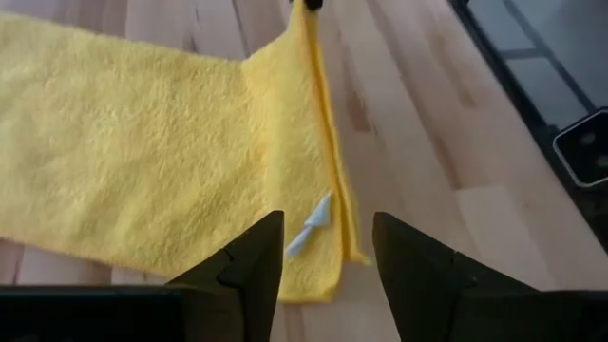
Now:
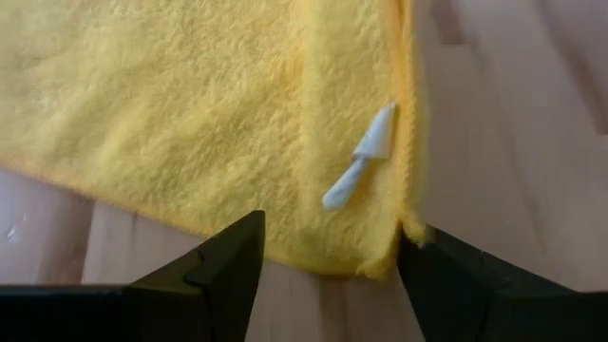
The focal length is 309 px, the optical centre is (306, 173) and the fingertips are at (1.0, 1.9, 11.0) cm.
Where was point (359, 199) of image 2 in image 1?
[308, 251]
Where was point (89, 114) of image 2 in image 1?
[104, 200]
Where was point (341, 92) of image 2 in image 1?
[294, 184]
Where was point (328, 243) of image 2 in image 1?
[286, 281]
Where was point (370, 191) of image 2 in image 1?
[316, 246]
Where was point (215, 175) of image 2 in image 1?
[206, 239]
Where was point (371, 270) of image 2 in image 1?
[322, 295]
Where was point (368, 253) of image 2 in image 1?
[315, 285]
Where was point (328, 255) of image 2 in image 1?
[286, 289]
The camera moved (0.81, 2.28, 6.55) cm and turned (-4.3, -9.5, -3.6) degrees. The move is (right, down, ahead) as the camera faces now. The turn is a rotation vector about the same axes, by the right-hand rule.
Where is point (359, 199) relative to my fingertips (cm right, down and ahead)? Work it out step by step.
Same point in image 1: (308, 251)
Lens distortion: small
With the camera's turn undone = (308, 251) rotated by (4.3, 9.5, 3.6) degrees = (355, 229)
Parallax in y = 229 - 199 = 30 px
Pixels from centre = 229 - 173 = 56 px
Depth = (focal length × move down - pixels from centre × move ahead) / parallax = (309 × 2.28 - 56 × 6.55) / 30 = (704.52 - 366.8) / 30 = 337.72 / 30 = 11.3 cm
Right of the camera = (x - centre x) × depth / focal length = (359 - 306) × 11.3 / 309 = 1.9 cm
Down from the camera = (y - centre y) × depth / focal length = (199 - 173) × 11.3 / 309 = 1.0 cm
From the fingertips = (right, down, depth) - fingertips = (1.9, 1.0, 11.3) - (1.0, 1.9, 11.0) = (0.9, -0.9, 0.3) cm
Would closing now pinch that exact spot? maybe
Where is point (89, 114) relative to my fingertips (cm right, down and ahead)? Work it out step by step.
Same point in image 1: (104, 200)
Lens distortion: small
With the camera's turn undone = (104, 200) rotated by (4.3, 9.5, 3.6) degrees = (170, 165)
Parallax in x = 170 - 89 = 81 px
Pixels from centre = 170 - 306 = -136 px
Depth = (focal length × move right - pixels from centre × move ahead) / parallax = (309 × 0.81 - (-136) × 6.55) / 81 = (250.29 - (-890.8)) / 81 = 1141.09 / 81 = 14.1 cm
Right of the camera = (x - centre x) × depth / focal length = (89 - 306) × 14.1 / 309 = -9.9 cm
Down from the camera = (y - centre y) × depth / focal length = (114 - 173) × 14.1 / 309 = -2.7 cm
From the fingertips = (right, down, depth) - fingertips = (-9.9, -2.7, 14.1) - (1.0, 1.9, 11.0) = (-10.9, -4.6, 3.1) cm
Would closing now pinch that exact spot? no
